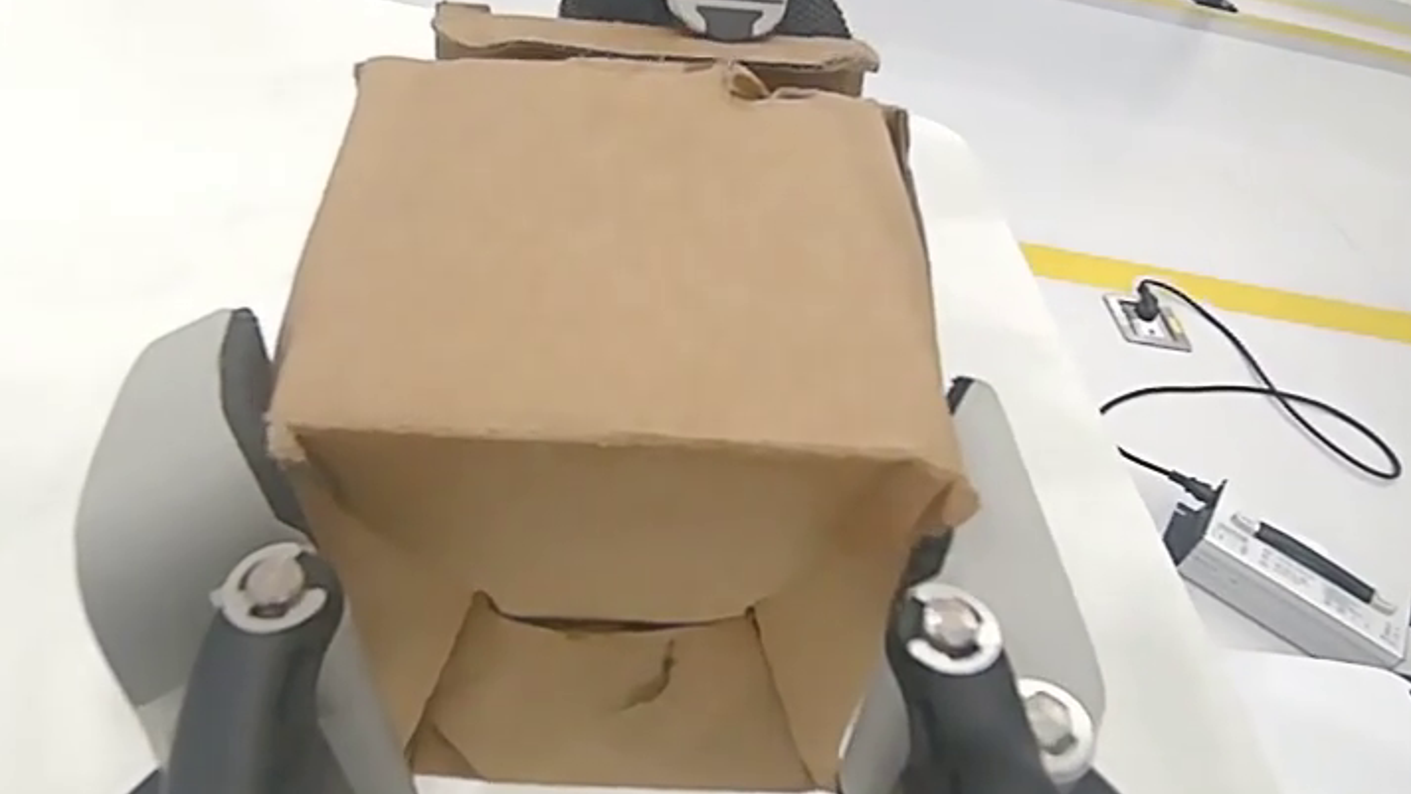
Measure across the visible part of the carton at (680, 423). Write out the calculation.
Physical span: about 6.8 cm
Edge pixels: (268, 412), (954, 431)
Apparent span = sqrt((954 - 268)^2 + (431 - 412)^2) = 686 px
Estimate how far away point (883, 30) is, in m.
2.366
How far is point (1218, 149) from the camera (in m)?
2.143
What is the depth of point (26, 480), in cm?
27.5
